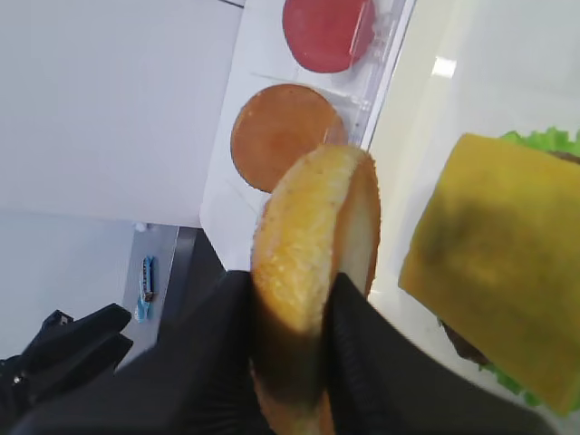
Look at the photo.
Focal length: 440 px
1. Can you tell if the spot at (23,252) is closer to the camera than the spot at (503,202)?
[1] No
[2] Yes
1
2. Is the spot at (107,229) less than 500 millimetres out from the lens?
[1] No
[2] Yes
1
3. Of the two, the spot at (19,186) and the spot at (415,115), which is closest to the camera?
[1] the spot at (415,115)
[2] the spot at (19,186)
1
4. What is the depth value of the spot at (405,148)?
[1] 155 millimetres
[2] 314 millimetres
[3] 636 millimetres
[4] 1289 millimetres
2
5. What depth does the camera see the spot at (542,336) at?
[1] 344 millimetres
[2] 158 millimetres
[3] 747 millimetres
2
